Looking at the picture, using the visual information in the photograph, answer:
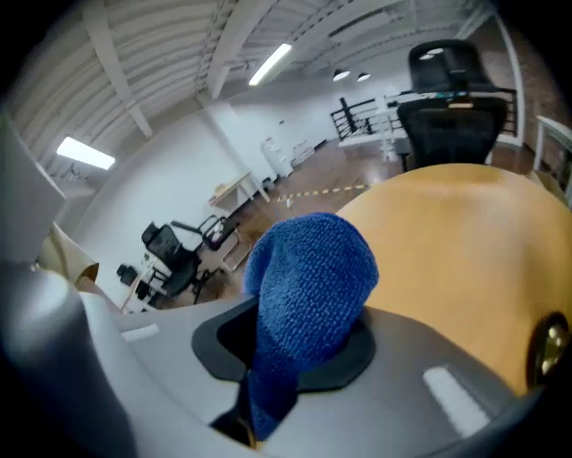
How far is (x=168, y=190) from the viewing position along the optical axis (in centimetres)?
241.1

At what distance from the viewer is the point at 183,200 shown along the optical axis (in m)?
2.645

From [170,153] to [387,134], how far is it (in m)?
4.708

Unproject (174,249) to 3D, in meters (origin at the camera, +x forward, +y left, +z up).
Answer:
(1.420, 1.429, -0.297)

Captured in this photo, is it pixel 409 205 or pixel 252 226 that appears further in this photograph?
pixel 252 226

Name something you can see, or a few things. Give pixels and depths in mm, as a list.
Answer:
- blue cloth (308, 282): 66 mm

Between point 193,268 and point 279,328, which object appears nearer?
point 279,328

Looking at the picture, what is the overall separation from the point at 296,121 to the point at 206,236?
4.183 metres

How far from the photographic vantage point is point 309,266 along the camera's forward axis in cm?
6.8

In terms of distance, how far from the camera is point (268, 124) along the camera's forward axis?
3233 millimetres

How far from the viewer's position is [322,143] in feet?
14.183

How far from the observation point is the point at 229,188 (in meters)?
2.416

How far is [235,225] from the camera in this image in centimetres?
166.3

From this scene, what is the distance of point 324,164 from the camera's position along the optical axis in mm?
3002

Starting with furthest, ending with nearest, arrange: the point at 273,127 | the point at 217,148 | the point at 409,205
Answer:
1. the point at 273,127
2. the point at 217,148
3. the point at 409,205

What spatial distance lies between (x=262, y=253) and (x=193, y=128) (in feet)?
12.811

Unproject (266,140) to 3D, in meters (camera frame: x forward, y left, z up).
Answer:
(3.145, 0.525, 2.194)

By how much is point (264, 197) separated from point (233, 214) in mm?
1023
